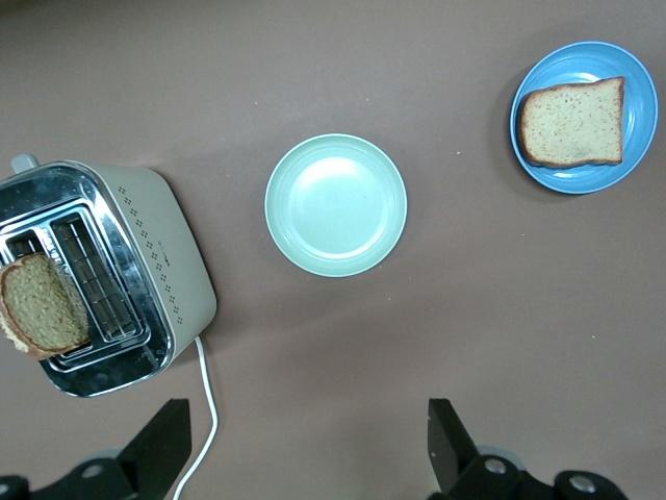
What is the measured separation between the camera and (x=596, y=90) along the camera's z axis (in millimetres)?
538

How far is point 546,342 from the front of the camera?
0.62 meters

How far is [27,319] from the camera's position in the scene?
39.3 cm

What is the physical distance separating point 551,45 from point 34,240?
689 millimetres

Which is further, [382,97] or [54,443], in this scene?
[54,443]

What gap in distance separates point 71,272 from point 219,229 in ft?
0.69

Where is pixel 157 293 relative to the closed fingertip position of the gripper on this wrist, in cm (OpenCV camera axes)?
(-18.4, -2.0, 27.3)

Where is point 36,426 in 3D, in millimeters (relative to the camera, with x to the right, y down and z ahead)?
(-489, 281, 653)

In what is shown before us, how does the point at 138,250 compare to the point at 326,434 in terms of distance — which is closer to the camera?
the point at 138,250

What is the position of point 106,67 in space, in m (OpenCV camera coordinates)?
(-0.322, -0.263, 0.561)

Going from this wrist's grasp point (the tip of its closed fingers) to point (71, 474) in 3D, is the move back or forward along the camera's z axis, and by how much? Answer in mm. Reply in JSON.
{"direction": "back", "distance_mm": 61}

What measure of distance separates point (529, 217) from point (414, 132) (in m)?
0.21

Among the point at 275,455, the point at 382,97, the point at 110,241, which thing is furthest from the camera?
the point at 275,455

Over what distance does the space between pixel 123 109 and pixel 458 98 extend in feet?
1.56

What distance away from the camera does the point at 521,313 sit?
2.015ft

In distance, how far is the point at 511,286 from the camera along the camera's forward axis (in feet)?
1.99

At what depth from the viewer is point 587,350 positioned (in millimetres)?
623

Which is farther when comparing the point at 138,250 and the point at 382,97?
the point at 382,97

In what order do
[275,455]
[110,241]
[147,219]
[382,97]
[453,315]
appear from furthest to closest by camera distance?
1. [275,455]
2. [453,315]
3. [382,97]
4. [147,219]
5. [110,241]

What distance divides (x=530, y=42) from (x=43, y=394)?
2.978 ft

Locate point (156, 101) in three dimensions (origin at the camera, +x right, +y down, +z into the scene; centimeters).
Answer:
(-25.5, -21.7, 56.8)

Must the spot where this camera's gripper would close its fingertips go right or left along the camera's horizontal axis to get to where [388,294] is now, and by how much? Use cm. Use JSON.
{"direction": "right", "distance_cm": 9.0}

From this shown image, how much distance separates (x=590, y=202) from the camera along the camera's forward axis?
0.58 meters

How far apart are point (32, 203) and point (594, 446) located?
85.0cm

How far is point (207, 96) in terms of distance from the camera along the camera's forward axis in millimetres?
567

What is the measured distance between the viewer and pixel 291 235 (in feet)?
1.93

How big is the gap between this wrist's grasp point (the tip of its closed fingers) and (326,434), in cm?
53.8
